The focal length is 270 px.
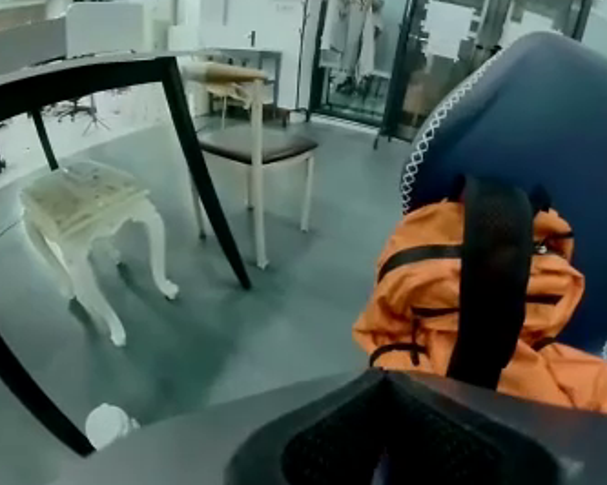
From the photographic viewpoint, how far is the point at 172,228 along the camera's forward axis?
1286 millimetres

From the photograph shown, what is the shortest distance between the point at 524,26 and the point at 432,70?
1.024 metres

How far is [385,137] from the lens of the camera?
2.800 metres

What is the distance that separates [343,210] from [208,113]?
2.457 m

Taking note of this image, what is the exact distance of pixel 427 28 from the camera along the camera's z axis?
82.54 inches

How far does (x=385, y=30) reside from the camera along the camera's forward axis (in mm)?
2252

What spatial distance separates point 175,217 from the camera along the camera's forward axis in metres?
1.356

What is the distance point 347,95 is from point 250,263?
260.3 cm

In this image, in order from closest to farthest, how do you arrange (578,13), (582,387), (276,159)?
1. (582,387)
2. (276,159)
3. (578,13)

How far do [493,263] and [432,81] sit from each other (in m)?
2.975

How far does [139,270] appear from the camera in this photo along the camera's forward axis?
105.3 cm

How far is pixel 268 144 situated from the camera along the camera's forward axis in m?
0.983

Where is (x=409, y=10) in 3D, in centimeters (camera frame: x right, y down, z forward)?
(86.4, -223.1, 200.1)

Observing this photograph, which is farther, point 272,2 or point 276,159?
point 272,2

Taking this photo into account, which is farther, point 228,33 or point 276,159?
point 228,33

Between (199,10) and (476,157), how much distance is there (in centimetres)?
349.0

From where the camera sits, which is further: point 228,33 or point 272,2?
point 228,33

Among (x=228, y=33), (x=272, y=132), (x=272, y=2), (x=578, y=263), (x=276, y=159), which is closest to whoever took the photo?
(x=578, y=263)

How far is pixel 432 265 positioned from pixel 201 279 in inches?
37.13

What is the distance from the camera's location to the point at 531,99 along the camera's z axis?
19.7cm

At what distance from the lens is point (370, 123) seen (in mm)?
2886

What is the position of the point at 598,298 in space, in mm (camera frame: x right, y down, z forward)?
(386, 81, 231)

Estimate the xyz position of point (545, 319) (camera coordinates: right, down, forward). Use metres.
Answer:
(0.255, 0.089, 0.217)
